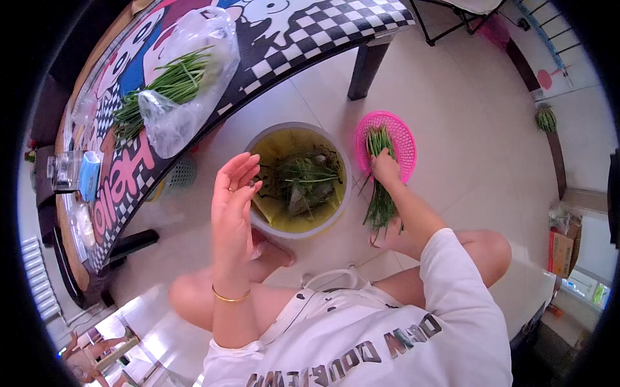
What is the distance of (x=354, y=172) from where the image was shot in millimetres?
702

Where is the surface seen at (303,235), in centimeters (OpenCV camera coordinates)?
(-3.8, 8.1, 44.1)

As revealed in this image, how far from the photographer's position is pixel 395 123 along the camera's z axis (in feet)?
2.099

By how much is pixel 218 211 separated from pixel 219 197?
0.066ft

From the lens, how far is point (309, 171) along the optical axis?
1.767 ft

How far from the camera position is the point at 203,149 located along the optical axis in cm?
71.1

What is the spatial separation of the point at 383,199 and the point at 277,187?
0.326 meters

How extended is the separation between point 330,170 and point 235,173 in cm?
33.4

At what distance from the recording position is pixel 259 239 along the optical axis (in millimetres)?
691

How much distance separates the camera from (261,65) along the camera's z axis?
25.3 centimetres

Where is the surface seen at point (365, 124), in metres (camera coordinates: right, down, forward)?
(0.158, -0.259, 0.649)

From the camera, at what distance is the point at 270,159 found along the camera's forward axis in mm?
521

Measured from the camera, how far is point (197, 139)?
0.303 m

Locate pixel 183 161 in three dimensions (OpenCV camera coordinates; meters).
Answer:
(-0.512, -0.141, 0.609)

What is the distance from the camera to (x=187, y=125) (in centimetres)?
23.7
